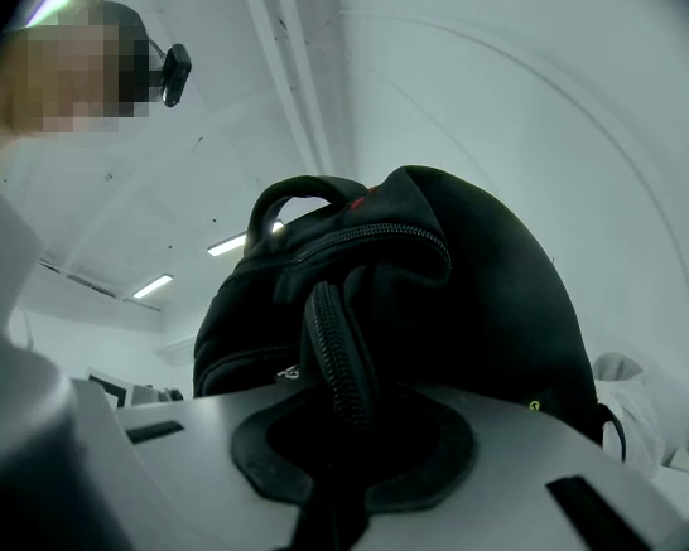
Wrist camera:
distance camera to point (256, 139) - 1.755 metres.
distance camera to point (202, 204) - 2.256 metres.
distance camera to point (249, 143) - 1.765 metres.
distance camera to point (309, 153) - 1.583 metres.
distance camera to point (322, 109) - 1.253 metres.
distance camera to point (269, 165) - 2.133 metres.
